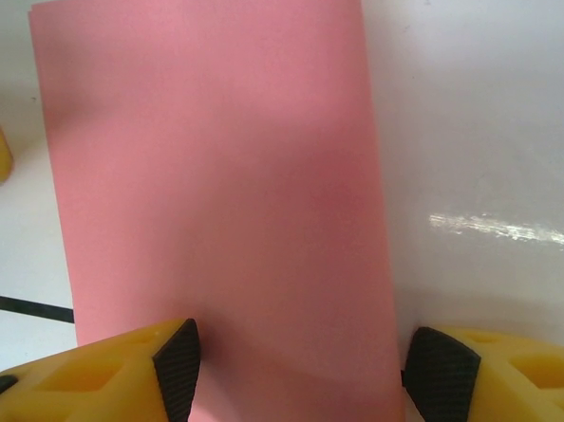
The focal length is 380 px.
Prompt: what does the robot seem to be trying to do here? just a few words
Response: pick up or handle a flat sheet

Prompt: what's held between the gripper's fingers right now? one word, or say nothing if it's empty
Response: nothing

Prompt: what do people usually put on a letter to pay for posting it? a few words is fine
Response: a postage stamp

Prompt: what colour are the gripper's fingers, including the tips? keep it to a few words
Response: yellow with black tips

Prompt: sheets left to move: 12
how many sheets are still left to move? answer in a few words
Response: 12 sheets

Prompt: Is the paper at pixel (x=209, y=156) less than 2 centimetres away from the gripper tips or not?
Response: Nope

